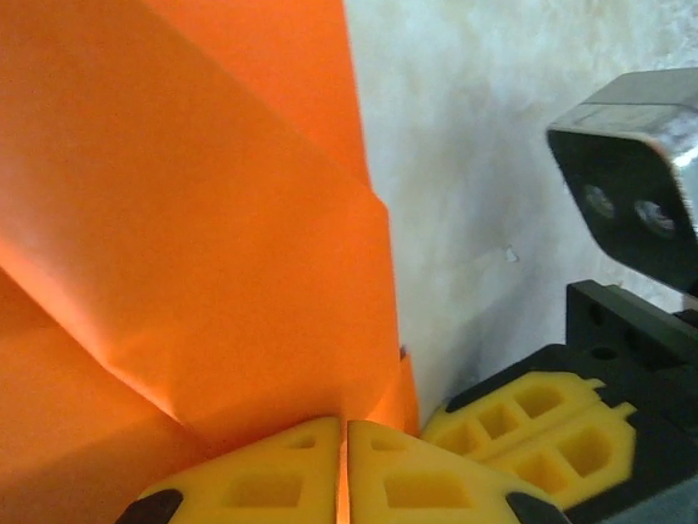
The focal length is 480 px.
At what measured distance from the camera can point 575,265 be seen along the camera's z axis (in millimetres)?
212

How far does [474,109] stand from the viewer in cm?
12.8

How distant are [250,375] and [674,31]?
1.121ft

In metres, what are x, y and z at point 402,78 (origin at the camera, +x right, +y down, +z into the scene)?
(0.012, -0.040, 0.104)

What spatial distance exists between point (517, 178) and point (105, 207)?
0.427ft

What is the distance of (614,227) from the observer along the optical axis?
118 mm

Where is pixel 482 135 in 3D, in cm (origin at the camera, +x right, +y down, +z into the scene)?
(3.7, -3.5, 13.4)

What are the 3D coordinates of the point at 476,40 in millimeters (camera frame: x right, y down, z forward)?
(33, -57, 124)

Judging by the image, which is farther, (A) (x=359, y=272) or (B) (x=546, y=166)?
(B) (x=546, y=166)

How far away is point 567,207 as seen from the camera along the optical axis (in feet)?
0.63

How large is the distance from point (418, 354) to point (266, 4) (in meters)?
0.09

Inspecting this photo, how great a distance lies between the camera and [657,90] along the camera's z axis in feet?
0.32

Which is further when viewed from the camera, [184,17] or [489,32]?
[489,32]

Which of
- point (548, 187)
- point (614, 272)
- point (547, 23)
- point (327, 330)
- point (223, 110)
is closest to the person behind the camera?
point (223, 110)

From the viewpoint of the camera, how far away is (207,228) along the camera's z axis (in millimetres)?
65

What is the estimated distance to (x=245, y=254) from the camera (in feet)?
0.23

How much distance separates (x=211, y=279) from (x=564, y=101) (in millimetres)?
159

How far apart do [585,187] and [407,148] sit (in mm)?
46

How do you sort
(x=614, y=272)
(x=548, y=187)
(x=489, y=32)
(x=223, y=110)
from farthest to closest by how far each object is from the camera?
(x=614, y=272) > (x=548, y=187) > (x=489, y=32) > (x=223, y=110)

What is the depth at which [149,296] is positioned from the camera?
61 mm

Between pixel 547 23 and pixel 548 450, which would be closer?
pixel 548 450

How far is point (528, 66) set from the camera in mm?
149

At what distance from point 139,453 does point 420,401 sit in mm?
82
